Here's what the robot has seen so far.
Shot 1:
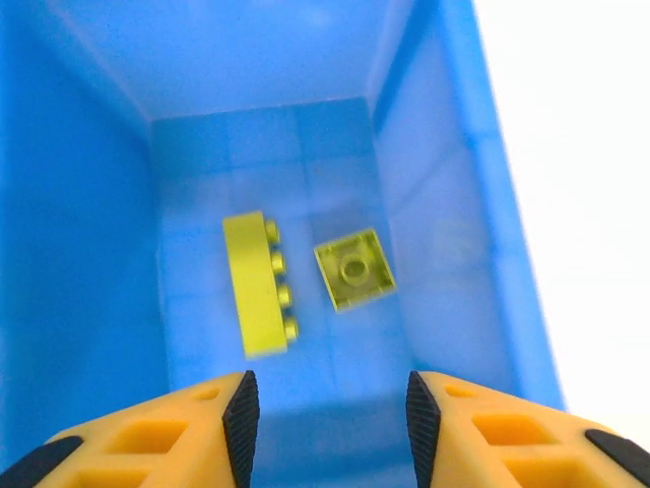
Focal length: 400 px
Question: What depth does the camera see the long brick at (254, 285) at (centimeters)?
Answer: I'd say 18.1 cm.

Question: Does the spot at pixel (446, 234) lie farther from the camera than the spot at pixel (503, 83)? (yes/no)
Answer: no

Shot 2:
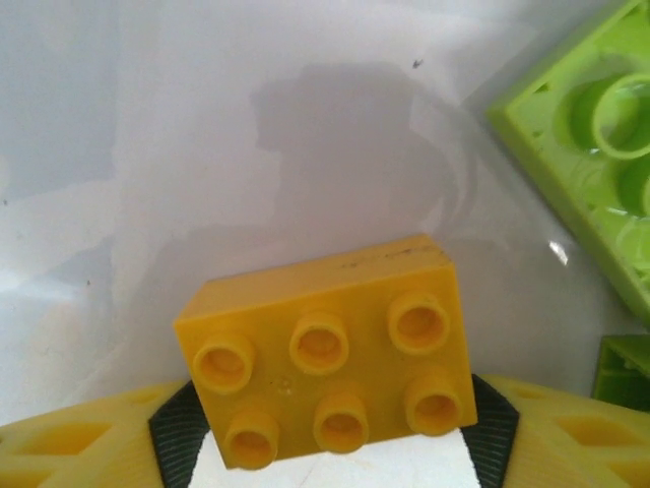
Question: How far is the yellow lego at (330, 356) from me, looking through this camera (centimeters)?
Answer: 6.7 cm from the camera.

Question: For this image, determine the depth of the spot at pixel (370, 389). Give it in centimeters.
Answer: 7.1 cm, roughly.

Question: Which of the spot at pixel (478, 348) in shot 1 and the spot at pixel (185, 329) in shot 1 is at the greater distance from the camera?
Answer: My answer is the spot at pixel (185, 329) in shot 1.

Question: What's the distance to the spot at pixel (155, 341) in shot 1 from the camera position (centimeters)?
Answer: The spot at pixel (155, 341) in shot 1 sits about 18.9 cm away.

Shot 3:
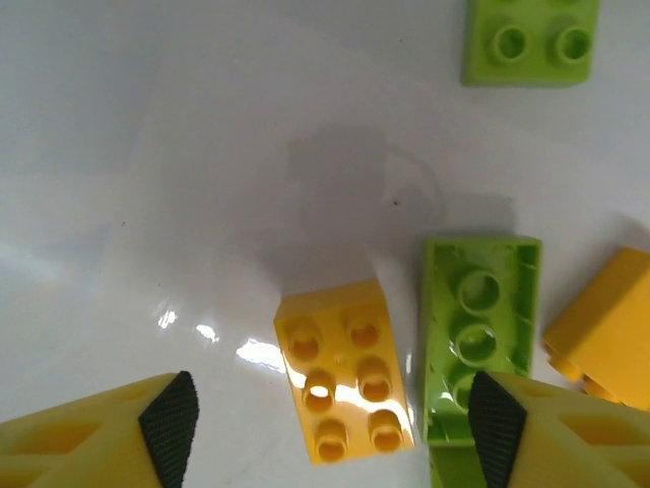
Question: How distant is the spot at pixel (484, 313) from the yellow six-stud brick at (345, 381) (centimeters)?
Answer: About 4.5 cm.

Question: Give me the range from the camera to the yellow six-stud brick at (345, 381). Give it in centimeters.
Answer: About 11.3 cm from the camera.

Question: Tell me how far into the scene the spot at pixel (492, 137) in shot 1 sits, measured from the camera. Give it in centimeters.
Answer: The depth is 11.7 cm.

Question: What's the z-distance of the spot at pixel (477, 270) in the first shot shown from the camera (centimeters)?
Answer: Maybe 12.7 cm.

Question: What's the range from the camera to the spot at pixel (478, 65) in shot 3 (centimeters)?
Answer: That's 10.6 cm.

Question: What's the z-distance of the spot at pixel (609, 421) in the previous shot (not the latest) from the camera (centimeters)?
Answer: Roughly 6.8 cm.

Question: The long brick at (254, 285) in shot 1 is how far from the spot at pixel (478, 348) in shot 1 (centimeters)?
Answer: Around 9.8 cm.

